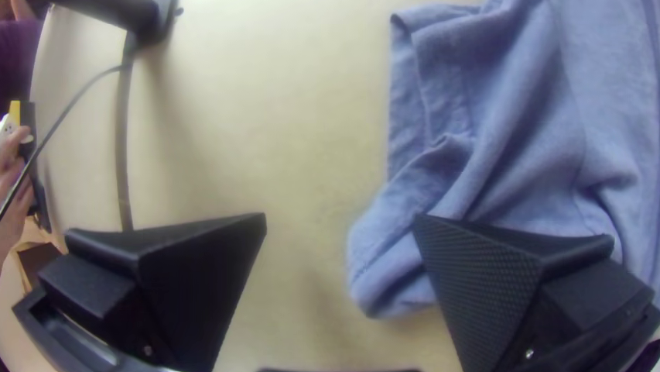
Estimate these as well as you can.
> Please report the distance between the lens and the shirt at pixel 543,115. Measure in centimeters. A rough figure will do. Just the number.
9
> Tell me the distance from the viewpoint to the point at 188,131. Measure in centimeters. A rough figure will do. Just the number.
14
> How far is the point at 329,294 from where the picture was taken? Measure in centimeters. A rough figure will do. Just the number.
14
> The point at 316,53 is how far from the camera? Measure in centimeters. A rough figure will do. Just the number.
12
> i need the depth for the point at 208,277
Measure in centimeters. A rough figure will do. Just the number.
7
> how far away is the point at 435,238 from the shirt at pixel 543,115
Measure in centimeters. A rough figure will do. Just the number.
8
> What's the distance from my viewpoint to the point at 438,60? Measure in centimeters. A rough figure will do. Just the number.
10
